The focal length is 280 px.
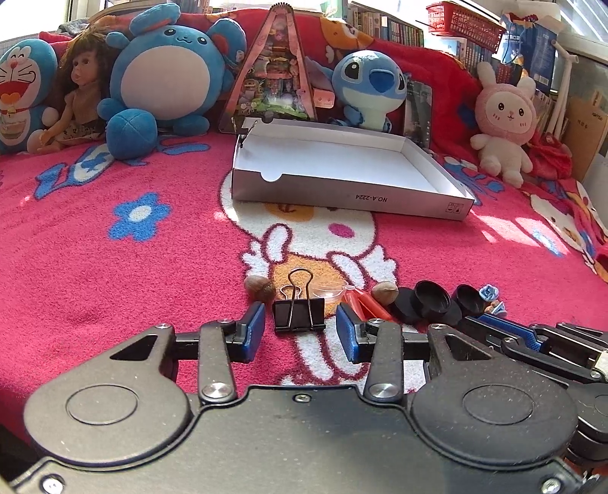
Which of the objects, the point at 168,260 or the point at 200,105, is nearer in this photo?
the point at 168,260

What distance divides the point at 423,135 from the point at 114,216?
0.603 metres

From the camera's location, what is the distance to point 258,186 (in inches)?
10.83

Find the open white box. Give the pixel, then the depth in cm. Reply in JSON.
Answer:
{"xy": [342, 167], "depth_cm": 39.8}

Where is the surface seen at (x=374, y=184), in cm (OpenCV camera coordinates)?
(7.5, -5.7, 28.8)

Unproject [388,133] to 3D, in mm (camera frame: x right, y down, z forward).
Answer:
(166, -203, 500)

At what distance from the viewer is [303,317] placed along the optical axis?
177 millimetres

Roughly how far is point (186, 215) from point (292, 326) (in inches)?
6.07

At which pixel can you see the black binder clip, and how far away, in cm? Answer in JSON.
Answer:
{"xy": [299, 318], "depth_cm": 17.6}

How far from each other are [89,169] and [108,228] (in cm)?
15.7

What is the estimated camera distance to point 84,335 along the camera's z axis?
13.8 cm

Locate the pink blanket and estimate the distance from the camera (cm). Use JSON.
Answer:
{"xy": [114, 274], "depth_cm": 18.3}

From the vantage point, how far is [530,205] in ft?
1.476

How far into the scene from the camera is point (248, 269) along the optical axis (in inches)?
8.41

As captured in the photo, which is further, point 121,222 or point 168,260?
point 121,222

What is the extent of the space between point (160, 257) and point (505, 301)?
323 mm

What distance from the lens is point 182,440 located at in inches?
1.64

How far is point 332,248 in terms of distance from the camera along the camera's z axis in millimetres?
249

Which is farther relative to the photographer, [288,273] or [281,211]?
[281,211]

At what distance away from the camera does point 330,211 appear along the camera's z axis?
297 millimetres
